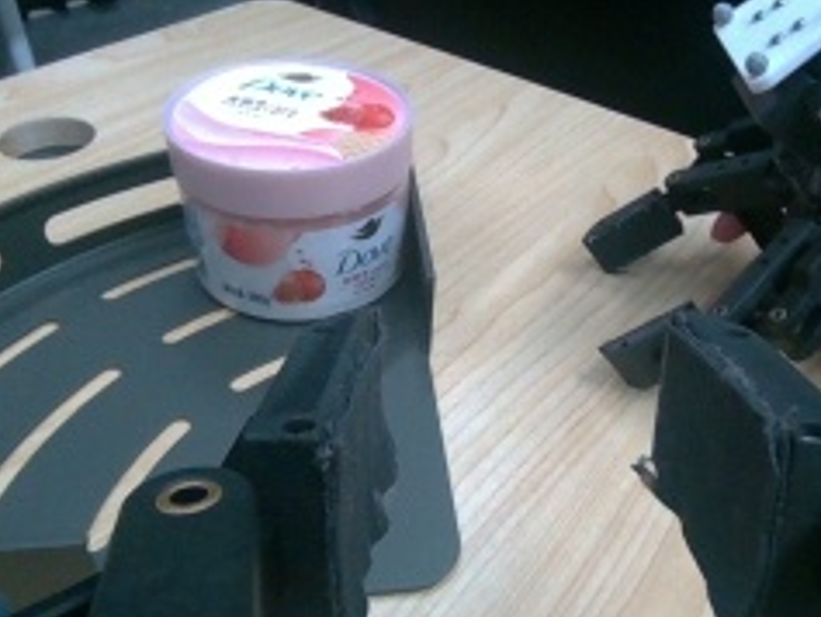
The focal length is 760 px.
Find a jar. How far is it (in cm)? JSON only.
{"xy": [289, 129], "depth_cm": 28.1}
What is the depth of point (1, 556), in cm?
18.4
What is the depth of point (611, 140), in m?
0.448
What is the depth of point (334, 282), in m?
0.296
